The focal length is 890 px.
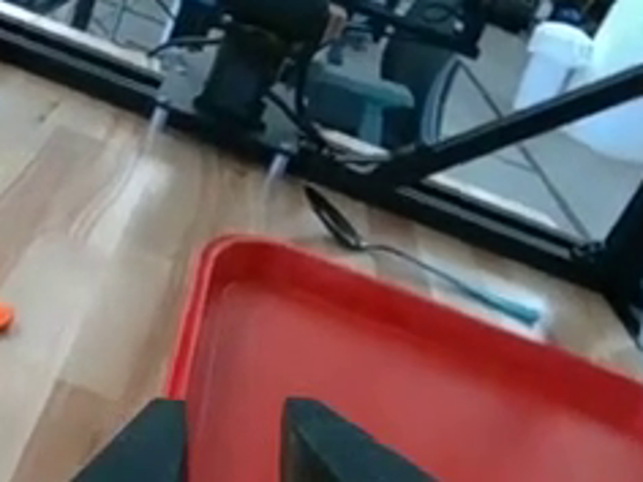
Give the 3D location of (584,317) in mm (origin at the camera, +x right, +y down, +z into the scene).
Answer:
(203, 62, 746)

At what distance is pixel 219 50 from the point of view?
742 millimetres

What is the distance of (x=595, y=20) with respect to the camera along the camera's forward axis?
4793mm

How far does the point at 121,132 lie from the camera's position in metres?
0.696

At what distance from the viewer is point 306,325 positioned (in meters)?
0.529

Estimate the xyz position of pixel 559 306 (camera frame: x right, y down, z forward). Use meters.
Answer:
(0.186, 0.054, 0.751)

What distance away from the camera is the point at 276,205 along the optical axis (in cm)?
69.5

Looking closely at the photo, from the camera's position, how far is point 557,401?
22.54 inches

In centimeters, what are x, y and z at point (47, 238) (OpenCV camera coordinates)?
(-15.8, -0.2, 49.3)

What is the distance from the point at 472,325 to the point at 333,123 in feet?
5.201

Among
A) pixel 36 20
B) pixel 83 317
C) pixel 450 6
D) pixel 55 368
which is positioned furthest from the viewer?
pixel 450 6

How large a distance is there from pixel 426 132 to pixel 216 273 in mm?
1686

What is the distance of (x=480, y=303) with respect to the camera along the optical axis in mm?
689

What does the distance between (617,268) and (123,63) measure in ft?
1.507

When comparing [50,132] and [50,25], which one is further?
[50,25]

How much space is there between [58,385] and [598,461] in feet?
1.026

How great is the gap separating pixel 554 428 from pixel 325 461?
1.579 ft

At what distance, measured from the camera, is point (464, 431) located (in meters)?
0.494

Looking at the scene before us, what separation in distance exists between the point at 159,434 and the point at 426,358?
1.556 feet

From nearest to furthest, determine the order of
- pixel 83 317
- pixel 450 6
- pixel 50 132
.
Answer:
pixel 83 317 → pixel 50 132 → pixel 450 6

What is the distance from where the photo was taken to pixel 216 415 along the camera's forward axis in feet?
1.349

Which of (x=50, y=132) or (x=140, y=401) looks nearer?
(x=140, y=401)
